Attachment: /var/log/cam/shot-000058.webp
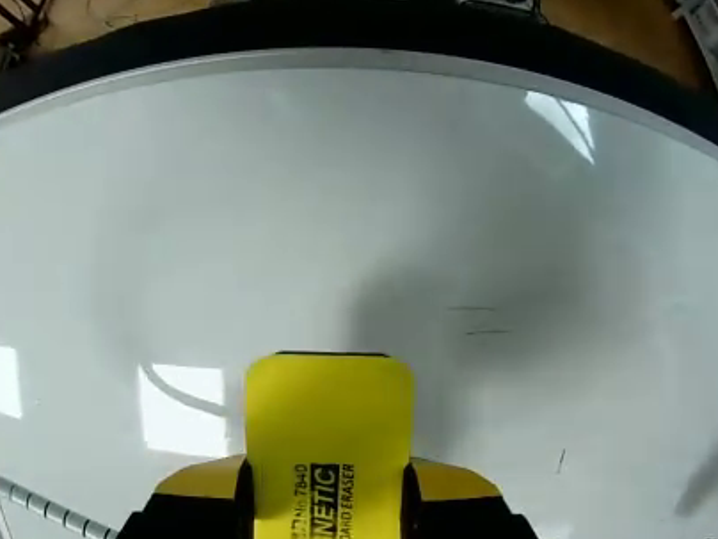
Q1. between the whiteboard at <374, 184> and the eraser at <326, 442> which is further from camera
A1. the whiteboard

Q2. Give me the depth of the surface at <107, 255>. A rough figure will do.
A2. 18cm

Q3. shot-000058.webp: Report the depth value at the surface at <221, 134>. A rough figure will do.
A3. 19cm

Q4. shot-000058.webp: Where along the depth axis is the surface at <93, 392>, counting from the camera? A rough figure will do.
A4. 18cm

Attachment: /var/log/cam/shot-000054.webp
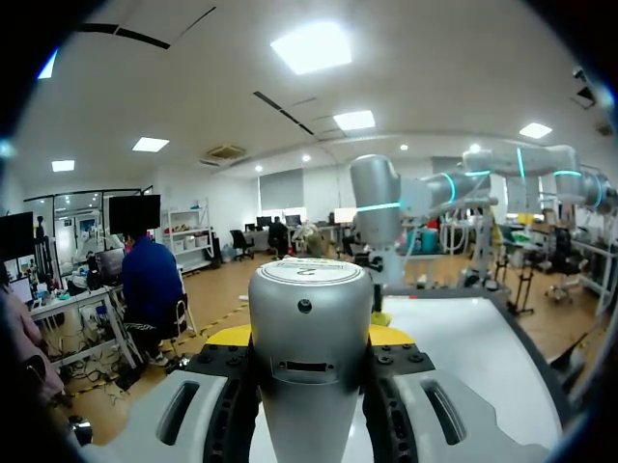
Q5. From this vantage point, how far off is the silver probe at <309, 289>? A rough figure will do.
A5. 7cm

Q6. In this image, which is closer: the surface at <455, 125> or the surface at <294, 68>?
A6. the surface at <294, 68>

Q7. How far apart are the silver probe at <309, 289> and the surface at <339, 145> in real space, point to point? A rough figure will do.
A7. 436cm

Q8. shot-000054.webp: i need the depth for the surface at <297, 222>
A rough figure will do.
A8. 552cm

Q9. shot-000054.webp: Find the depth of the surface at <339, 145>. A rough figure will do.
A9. 393cm

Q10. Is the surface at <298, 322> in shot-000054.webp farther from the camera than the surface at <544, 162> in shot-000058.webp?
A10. no

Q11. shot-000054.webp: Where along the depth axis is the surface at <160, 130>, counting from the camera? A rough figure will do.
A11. 213cm

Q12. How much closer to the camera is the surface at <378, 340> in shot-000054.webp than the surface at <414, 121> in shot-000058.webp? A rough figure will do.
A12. 12cm

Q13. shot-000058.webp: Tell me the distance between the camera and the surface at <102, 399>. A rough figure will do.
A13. 18cm

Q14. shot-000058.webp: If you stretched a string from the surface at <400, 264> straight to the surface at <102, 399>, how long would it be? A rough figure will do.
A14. 19cm

